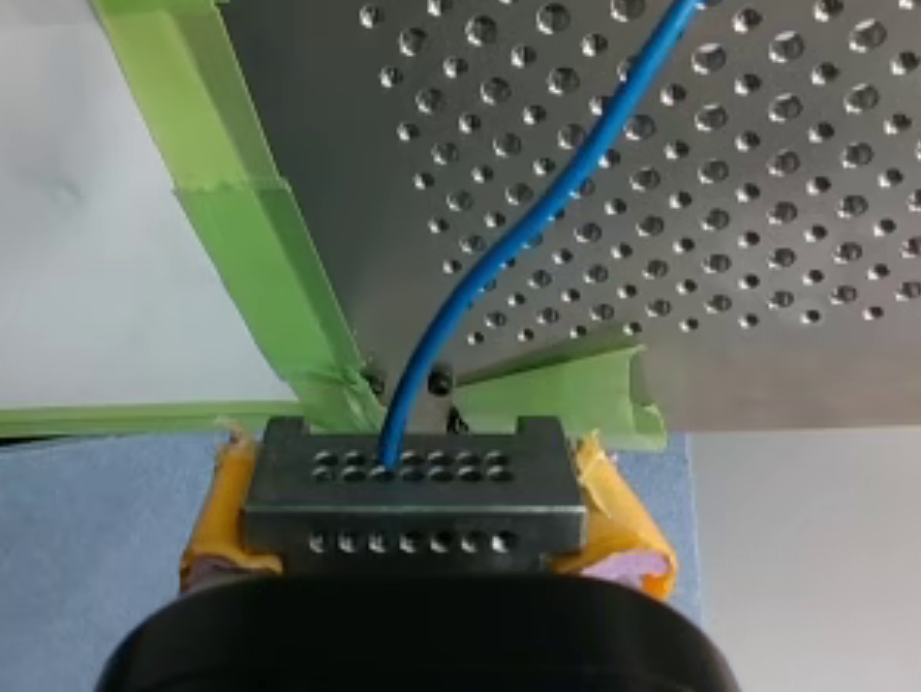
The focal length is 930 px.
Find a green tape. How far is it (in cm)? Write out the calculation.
Location: (581, 389)
Opposite edges: (454, 398), (631, 398)
Apparent span = 631 − 454 = 177 px
True span ≈ 7.4 cm
Depth = focal length × true span ÷ apparent span = 930 × 7.4 ÷ 177 = 38.9 cm
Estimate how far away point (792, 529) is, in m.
0.731
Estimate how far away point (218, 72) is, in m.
0.294
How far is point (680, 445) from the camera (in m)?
0.434
